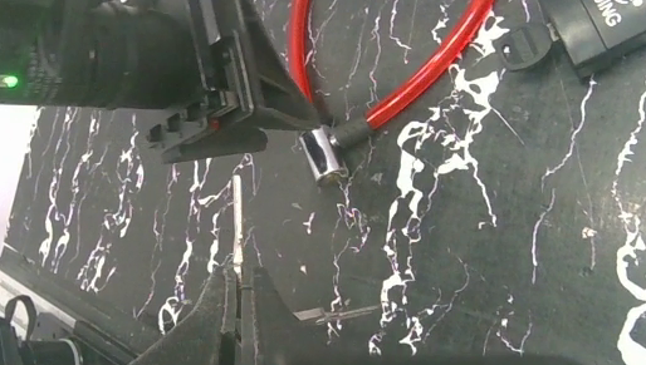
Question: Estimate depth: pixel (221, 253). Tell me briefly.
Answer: Along the camera's viewing axis, pixel (221, 253) is 18 inches out.

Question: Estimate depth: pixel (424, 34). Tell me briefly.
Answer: Along the camera's viewing axis, pixel (424, 34) is 15 inches out.

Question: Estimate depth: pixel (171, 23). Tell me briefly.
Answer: Along the camera's viewing axis, pixel (171, 23) is 12 inches out.

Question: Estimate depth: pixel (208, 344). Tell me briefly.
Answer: Along the camera's viewing axis, pixel (208, 344) is 3 inches out.

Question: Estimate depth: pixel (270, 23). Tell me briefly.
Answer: Along the camera's viewing axis, pixel (270, 23) is 19 inches out.

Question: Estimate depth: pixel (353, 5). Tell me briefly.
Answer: Along the camera's viewing axis, pixel (353, 5) is 17 inches out.

